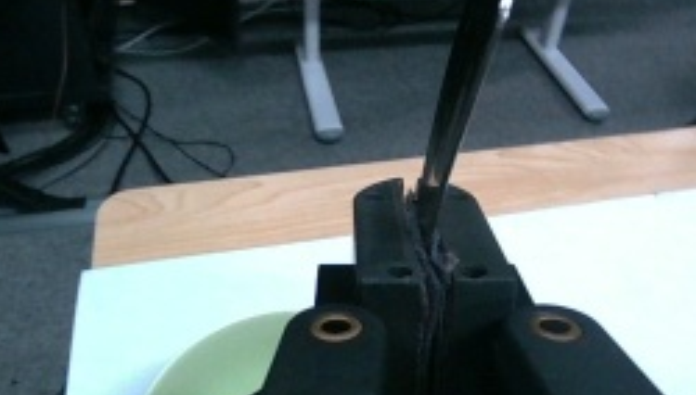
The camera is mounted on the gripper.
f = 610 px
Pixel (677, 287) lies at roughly 372 mm from the camera.
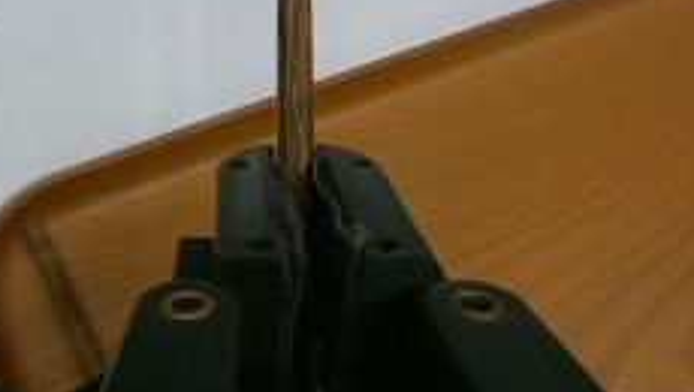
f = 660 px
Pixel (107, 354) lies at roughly 154 mm from the camera.
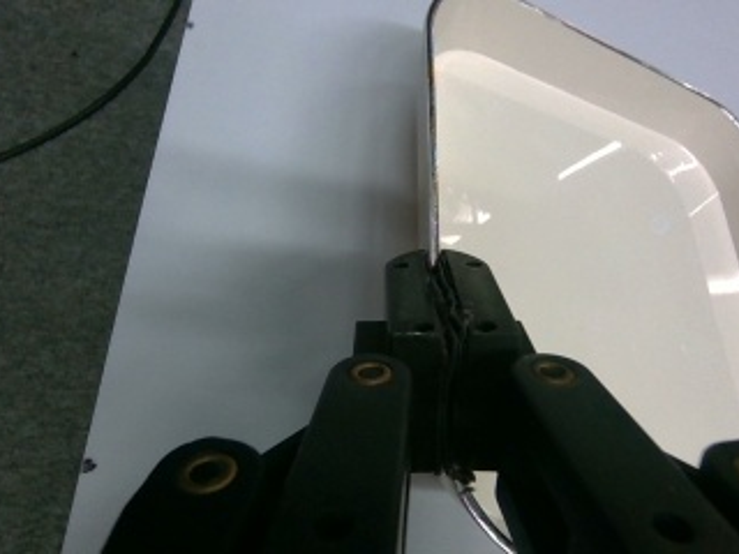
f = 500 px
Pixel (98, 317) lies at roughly 702 mm from the camera.
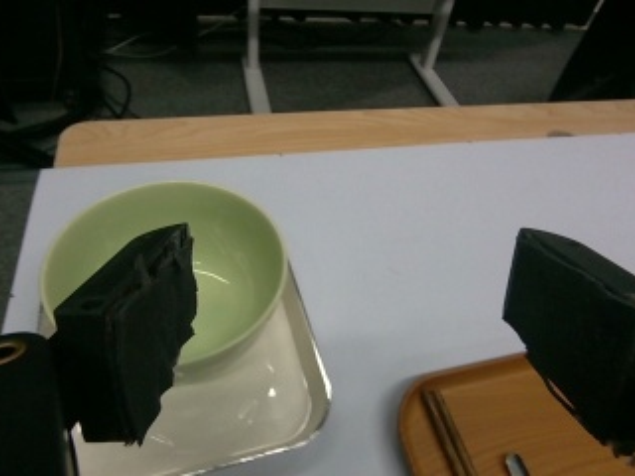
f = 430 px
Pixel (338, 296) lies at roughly 297 mm from the camera.
